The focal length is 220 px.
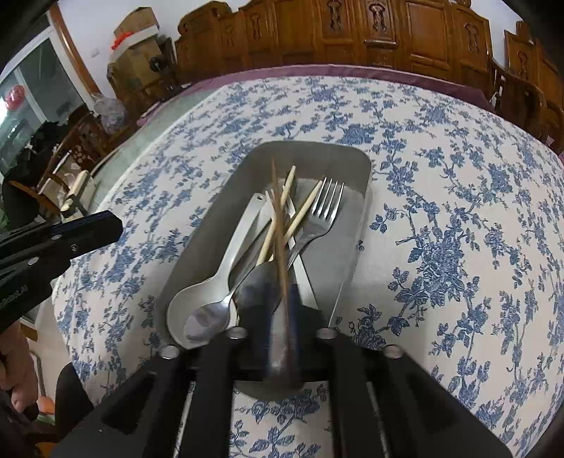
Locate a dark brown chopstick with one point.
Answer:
(277, 211)

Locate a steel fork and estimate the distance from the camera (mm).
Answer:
(320, 222), 205 mm

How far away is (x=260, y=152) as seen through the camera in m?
0.215

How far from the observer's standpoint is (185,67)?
120.7 cm

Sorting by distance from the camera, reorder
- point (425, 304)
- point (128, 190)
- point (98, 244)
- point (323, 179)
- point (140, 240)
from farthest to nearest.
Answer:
point (128, 190) → point (140, 240) → point (323, 179) → point (425, 304) → point (98, 244)

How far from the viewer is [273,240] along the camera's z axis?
19.1 cm

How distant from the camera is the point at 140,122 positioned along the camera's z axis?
111.6 cm

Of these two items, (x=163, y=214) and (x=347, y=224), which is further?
(x=163, y=214)

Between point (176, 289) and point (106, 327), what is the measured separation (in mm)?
171

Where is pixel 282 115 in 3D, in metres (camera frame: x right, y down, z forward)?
(0.002, -0.222, 0.349)

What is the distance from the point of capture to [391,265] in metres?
0.170

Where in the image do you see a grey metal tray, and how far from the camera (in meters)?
(317, 146), 0.195 meters

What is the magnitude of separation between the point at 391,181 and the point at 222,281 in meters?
0.204

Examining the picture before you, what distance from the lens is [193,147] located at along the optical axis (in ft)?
1.201

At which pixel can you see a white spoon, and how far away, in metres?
(243, 226), 0.197 metres

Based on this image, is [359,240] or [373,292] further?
[359,240]

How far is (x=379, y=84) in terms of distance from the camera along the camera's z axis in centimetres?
36.8

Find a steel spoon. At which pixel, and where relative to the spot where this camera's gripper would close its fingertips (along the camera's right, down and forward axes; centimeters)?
[208, 317], offset (-6.1, 2.9, 3.4)

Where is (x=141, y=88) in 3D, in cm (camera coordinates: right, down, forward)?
(-108.0, -115.6, 111.1)

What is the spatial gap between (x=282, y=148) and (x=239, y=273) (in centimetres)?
13.2

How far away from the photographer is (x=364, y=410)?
4.1 cm

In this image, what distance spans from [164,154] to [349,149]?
15.21 inches
